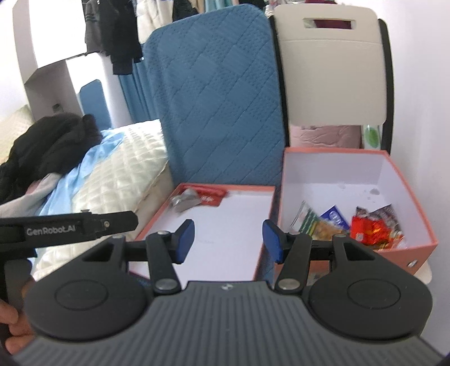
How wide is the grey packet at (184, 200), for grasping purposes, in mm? About 48 mm.
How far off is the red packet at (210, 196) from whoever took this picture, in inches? About 24.1 in.
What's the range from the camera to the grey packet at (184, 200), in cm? About 58.1 cm.
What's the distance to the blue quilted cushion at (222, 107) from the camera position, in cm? About 51.3 cm.
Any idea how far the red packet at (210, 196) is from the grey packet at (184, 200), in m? About 0.079 m.
